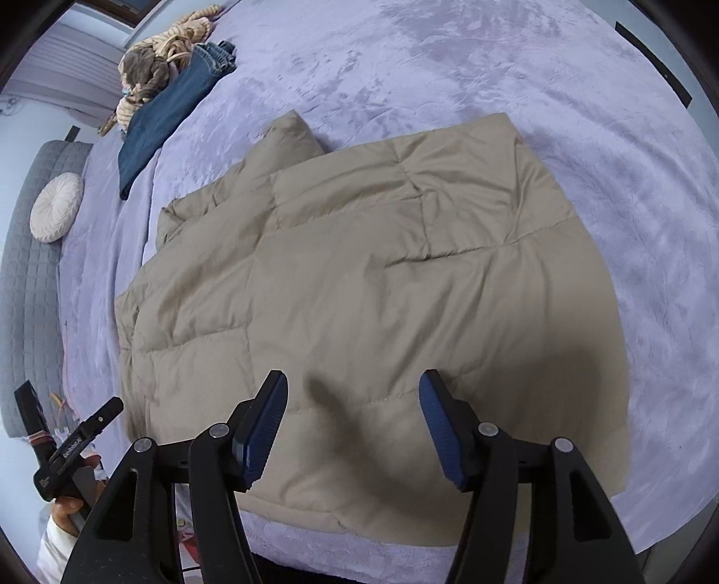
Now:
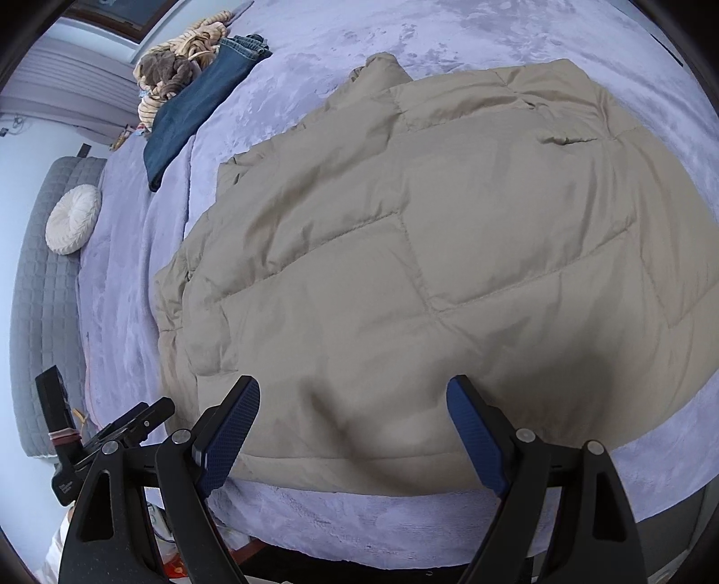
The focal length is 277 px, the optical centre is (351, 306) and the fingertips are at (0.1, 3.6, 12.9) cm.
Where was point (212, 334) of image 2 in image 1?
[146, 375]
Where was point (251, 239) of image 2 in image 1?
[162, 317]
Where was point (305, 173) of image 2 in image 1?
[193, 269]
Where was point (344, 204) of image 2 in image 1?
[213, 308]
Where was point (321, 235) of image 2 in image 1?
[200, 329]
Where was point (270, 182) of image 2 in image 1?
[176, 264]
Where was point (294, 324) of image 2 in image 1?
[188, 390]
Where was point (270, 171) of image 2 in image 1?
[175, 255]
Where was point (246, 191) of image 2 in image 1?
[165, 264]
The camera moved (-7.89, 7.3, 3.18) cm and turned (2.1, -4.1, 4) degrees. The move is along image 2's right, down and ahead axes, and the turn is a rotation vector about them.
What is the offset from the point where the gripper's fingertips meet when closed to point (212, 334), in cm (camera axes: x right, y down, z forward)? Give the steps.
In image 1: (146, 375)
Lens distortion: too large to triangulate
Estimated depth ≈ 21.0 cm
Right of the camera ≈ -11.6 cm
Down from the camera ≈ 2.3 cm
From the fingertips = (right, down, depth) - fingertips = (-11.6, 2.3, 21.0) - (0.1, 3.6, 12.9) = (-11.7, -1.3, 8.1) cm
Between the fingers? no
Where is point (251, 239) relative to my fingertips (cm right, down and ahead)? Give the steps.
In image 1: (162, 317)
Lens distortion: too large to triangulate
Estimated depth ≈ 17.5 cm
Right of the camera ≈ -6.7 cm
Down from the camera ≈ -4.5 cm
From the fingertips = (right, down, depth) - fingertips = (-6.7, -4.5, 17.5) - (0.1, 3.6, 12.9) = (-6.8, -8.1, 4.6) cm
Between the fingers? no
